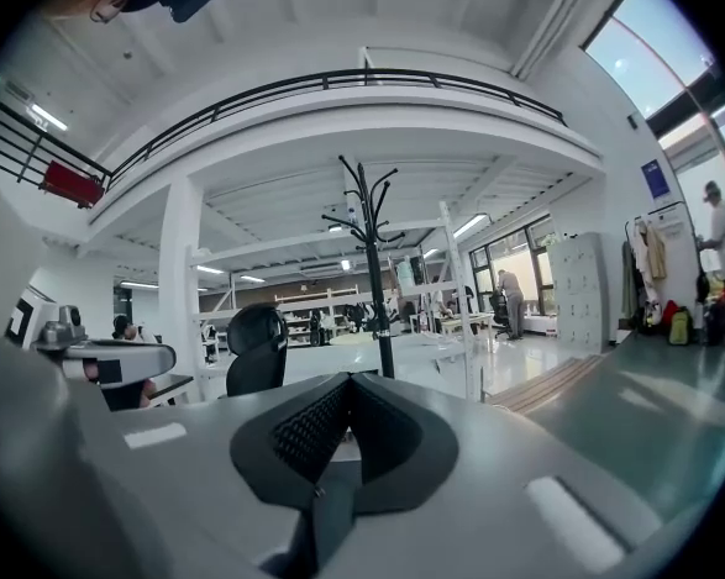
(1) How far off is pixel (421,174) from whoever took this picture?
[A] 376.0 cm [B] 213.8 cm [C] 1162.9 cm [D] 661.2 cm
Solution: [B] 213.8 cm
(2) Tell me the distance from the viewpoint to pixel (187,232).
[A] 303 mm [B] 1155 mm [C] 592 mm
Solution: [B] 1155 mm
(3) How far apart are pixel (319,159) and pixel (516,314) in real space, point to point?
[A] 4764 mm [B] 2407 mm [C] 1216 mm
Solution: [A] 4764 mm
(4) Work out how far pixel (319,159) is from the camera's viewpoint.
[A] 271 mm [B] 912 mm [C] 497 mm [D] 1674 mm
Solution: [D] 1674 mm
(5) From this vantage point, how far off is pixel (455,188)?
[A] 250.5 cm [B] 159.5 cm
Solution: [A] 250.5 cm
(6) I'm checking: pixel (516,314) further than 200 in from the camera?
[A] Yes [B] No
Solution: [B] No
